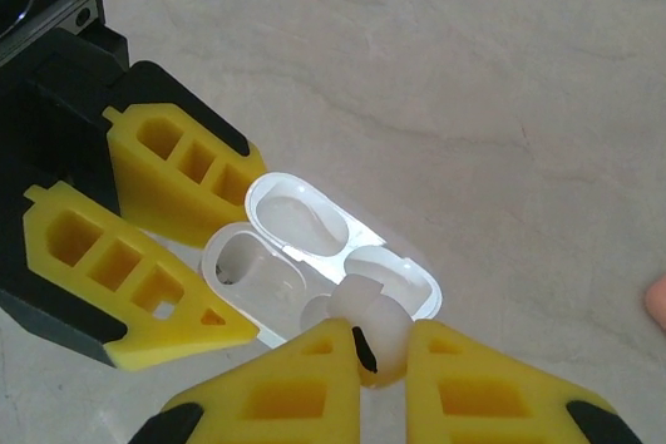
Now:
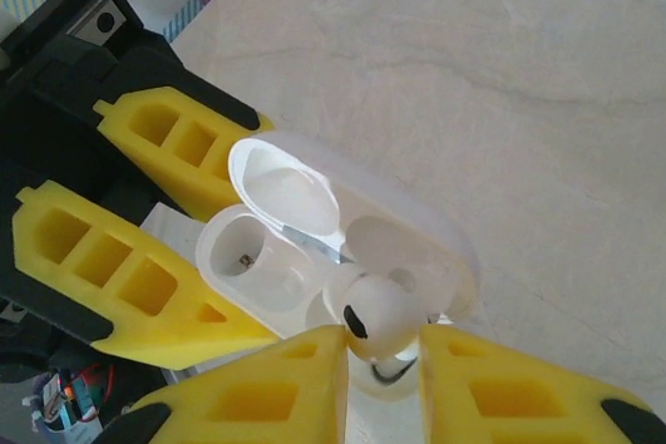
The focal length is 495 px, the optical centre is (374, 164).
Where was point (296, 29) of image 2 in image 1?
[144, 15]
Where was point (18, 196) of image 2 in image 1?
moved
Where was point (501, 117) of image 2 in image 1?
[354, 139]
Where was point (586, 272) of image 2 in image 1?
hidden
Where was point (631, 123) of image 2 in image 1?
[465, 159]
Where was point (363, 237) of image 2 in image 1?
moved
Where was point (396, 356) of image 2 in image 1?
moved
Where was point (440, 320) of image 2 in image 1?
moved
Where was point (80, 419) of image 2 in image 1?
out of view
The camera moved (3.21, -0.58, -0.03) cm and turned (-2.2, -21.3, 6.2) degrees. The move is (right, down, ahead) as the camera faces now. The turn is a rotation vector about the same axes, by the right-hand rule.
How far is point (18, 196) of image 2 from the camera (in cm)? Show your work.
In image 1: it moved, so can't triangulate
Depth ~ 11.0 cm
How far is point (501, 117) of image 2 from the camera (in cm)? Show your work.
In image 1: (354, 139)
Lens distortion: small
With the camera's turn undone = (354, 139) rotated by (2.2, 21.3, -6.2) degrees = (540, 110)
Parallax in x = 540 - 501 = 39 px
Pixels from centre = 540 - 374 = 166 px
Depth = (focal length * move right - pixels from centre * move ahead) / parallax = (495 * 3.21 - 166 * (-0.03)) / 39 = (1588.95 - (-4.98)) / 39 = 1593.93 / 39 = 40.9 cm
